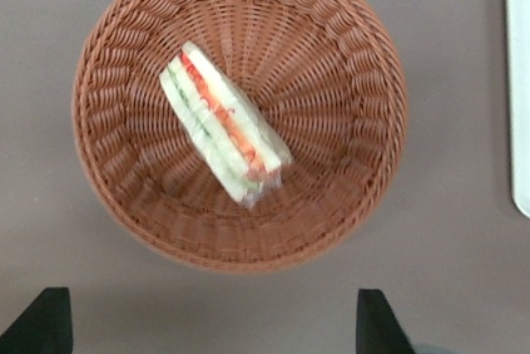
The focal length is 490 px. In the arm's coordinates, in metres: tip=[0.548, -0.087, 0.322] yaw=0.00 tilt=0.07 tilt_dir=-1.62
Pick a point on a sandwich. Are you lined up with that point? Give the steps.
Sandwich: pixel (224, 139)
Where the gripper would land: (237, 142)
Error right in the picture ≈ -0.009 m
Error up in the picture ≈ 0.000 m
Picture right, in the arm's axes = (cos(yaw), sin(yaw)) = (cos(0.00), sin(0.00)) = (1.000, 0.000)
Picture up, in the arm's axes = (-sin(yaw), cos(yaw)) = (0.000, 1.000)
Move = error right × picture right + error up × picture up = -0.009 × (1.000, 0.000) + 0.000 × (0.000, 1.000) = (-0.009, 0.000) m
Goal = tip + move = (0.548, -0.087) + (-0.009, 0.000) = (0.539, -0.087) m
Distance to move = √((-0.009)² + 0.000²) = 0.009 m
Lined up (within 0.02 m)? 0.009 < 0.02, so yes
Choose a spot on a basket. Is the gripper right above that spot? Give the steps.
Basket: pixel (357, 83)
Where the gripper would land: (237, 142)
Error right in the picture ≈ 0.110 m
Error up in the picture ≈ 0.033 m
Picture right, in the arm's axes = (cos(yaw), sin(yaw)) = (cos(0.00), sin(0.00)) = (1.000, 0.000)
Picture up, in the arm's axes = (-sin(yaw), cos(yaw)) = (0.000, 1.000)
Move = error right × picture right + error up × picture up = 0.110 × (1.000, 0.000) + 0.033 × (0.000, 1.000) = (0.110, 0.033) m
Goal = tip + move = (0.548, -0.087) + (0.110, 0.033) = (0.658, -0.054) m
Distance to move = √(0.110² + 0.033²) = 0.115 m
Lined up (within 0.02 m)? 0.115 ≥ 0.02, so no
